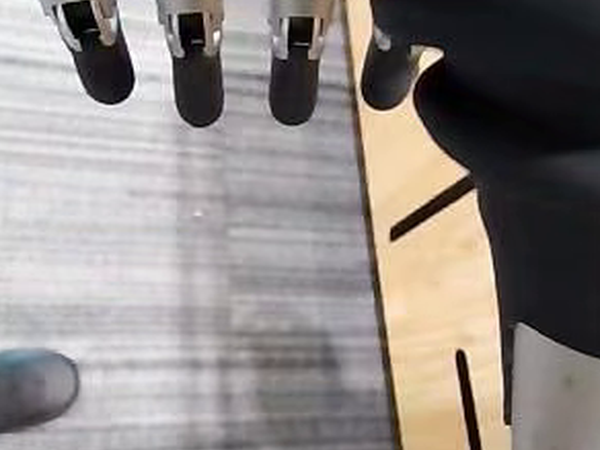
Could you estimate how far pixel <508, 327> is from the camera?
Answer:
about 7.7 cm
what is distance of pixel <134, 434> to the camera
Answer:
about 52.7 cm
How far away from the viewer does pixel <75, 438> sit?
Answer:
about 50.8 cm
